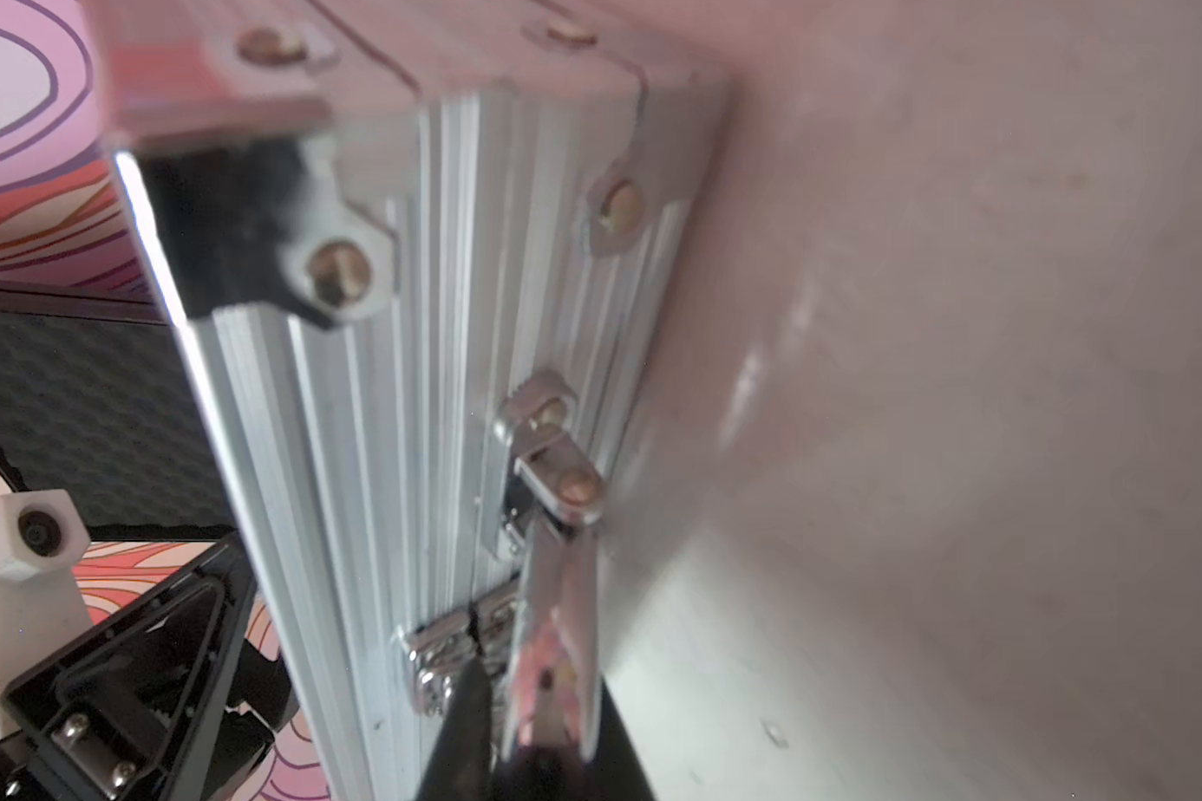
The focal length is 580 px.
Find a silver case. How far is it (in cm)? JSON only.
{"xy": [469, 128], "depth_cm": 5.8}
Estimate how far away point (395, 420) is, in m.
0.07
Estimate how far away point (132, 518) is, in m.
0.58
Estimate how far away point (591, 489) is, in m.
0.08
